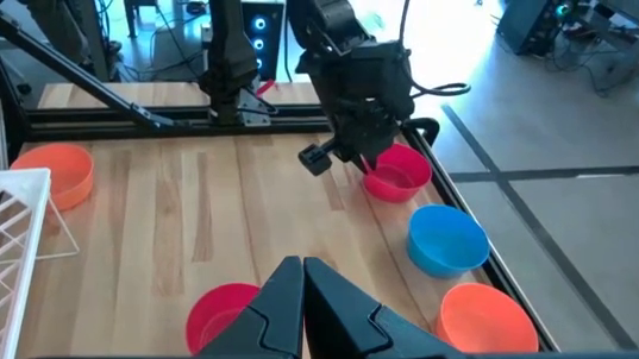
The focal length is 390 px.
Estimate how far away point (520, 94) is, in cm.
278.7
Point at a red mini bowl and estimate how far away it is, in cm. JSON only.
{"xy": [401, 174], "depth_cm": 71.1}
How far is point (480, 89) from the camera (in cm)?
277.9
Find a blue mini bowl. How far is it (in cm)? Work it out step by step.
Pixel: (449, 245)
Edges: (407, 241), (487, 241)
Size in the image = 487 - 407 = 80 px
True size ≈ 11.9 cm
Distance from the camera = focal length × true size / size in the image = 390 × 11.9 / 80 = 58.0 cm
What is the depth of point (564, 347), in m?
1.492
